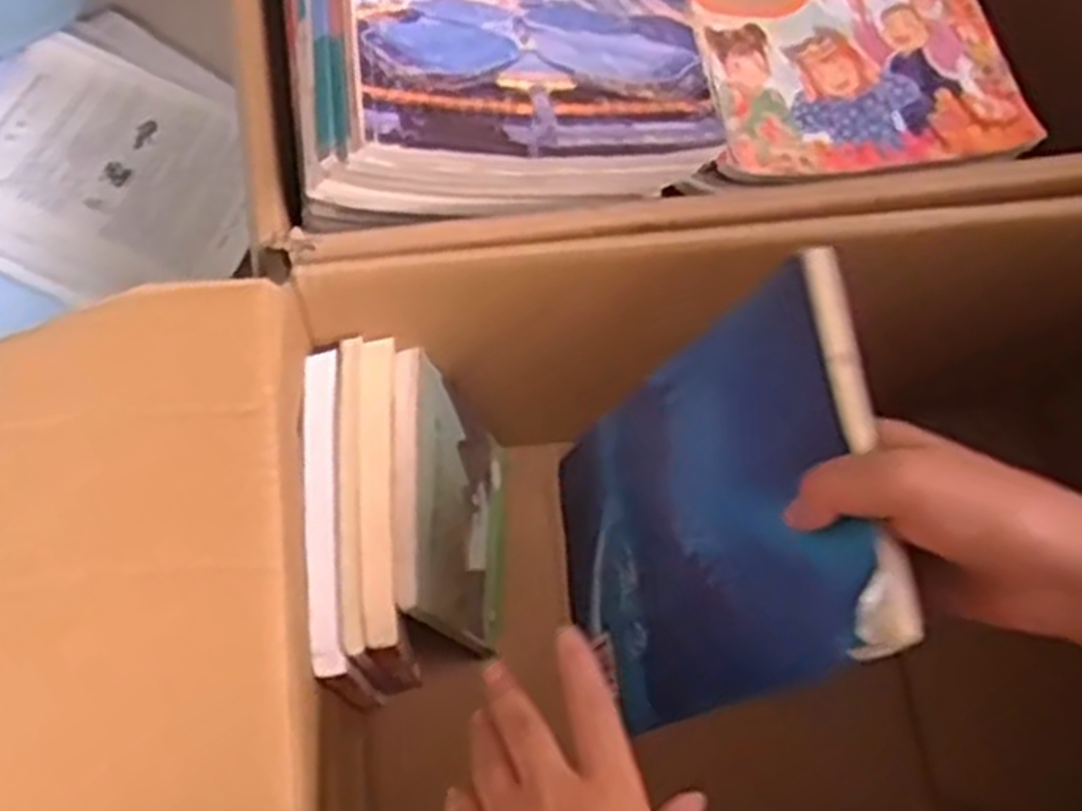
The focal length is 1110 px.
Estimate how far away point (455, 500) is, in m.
0.67
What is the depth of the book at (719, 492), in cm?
48.5
